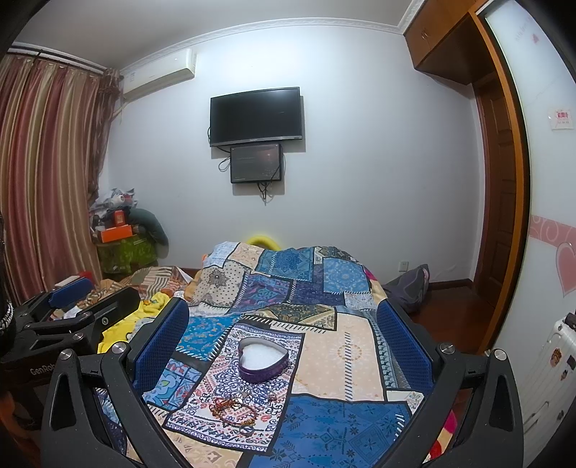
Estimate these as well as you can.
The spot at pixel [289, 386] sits 0.32 metres from the camera.
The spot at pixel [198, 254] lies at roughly 1.89 metres from the camera.
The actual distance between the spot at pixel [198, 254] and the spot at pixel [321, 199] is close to 1.15 metres.
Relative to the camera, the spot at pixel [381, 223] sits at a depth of 1.65 metres.
